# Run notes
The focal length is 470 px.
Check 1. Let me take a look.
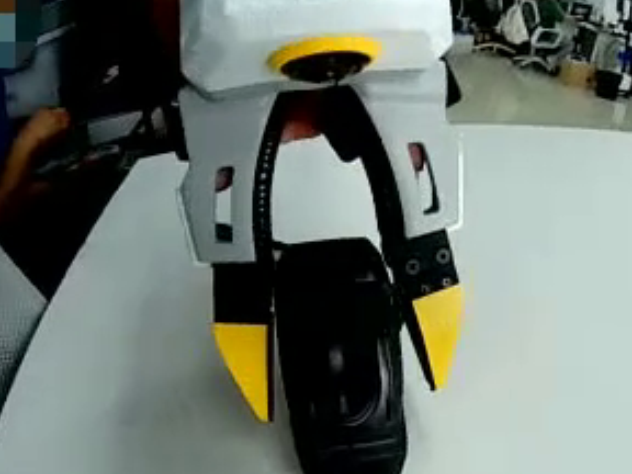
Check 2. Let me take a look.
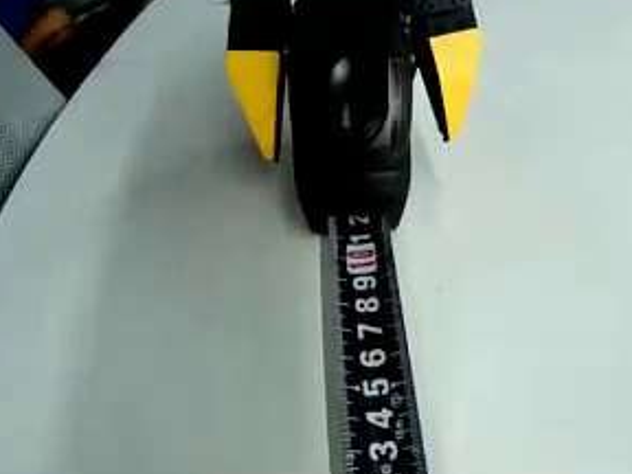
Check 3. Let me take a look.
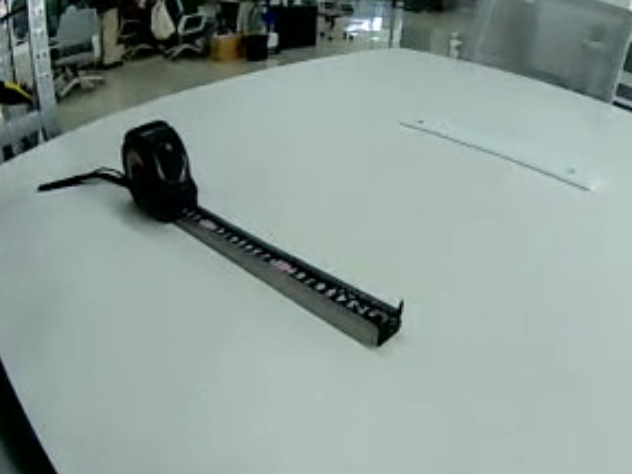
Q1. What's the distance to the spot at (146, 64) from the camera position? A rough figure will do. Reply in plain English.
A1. The camera depth at the spot at (146, 64) is 483 centimeters.

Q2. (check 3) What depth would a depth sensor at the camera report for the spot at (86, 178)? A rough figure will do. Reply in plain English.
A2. The distance from the camera to the spot at (86, 178) comes out to 54 centimeters.

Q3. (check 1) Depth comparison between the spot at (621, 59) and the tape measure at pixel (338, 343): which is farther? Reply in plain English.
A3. Comparing how far the spot at (621, 59) and the tape measure at pixel (338, 343) are from the camera, the farther is the spot at (621, 59).

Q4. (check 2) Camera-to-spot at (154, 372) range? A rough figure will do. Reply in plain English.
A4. In camera coordinates, the spot at (154, 372) has a depth of 16 centimeters.

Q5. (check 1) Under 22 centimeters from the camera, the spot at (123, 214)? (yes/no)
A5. No.

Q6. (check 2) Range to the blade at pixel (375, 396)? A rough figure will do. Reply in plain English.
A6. The distance from the camera to the blade at pixel (375, 396) comes out to 13 centimeters.

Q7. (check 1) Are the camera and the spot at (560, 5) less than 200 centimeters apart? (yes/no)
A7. No.

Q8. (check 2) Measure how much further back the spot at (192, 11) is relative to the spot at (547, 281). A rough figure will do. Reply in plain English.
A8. The difference in camera distance, the spot at (192, 11) minus the spot at (547, 281), is 24 centimeters.

